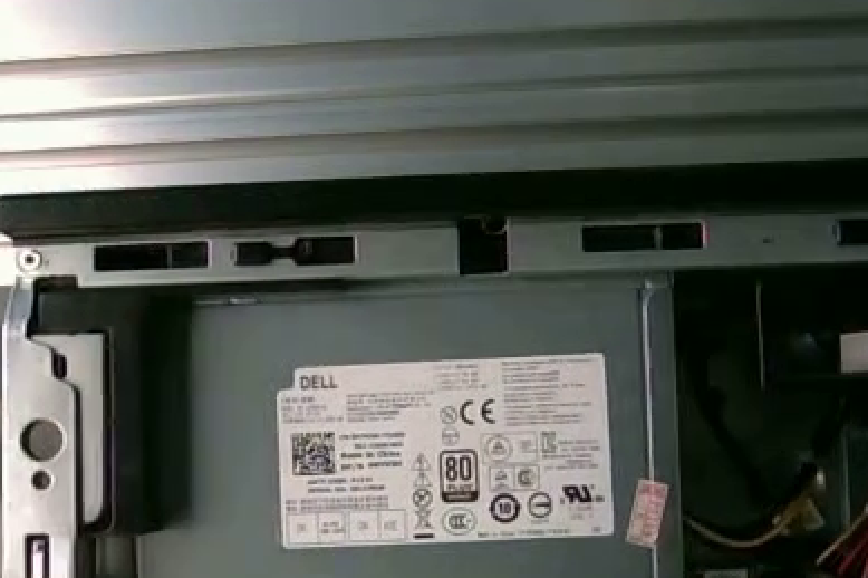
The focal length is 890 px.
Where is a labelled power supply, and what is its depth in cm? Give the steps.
Location: (407, 449)
Edges: (182, 462), (678, 444)
Size in pixels = sqrt((678 - 182)^2 + (462 - 444)^2) = 496 px
Physical size: about 11.7 cm
Depth = focal length * physical size / size in pixels = 890 * 11.7 / 496 = 21.0 cm
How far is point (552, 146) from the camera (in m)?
0.367
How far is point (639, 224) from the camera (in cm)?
19.9
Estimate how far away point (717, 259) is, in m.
0.198
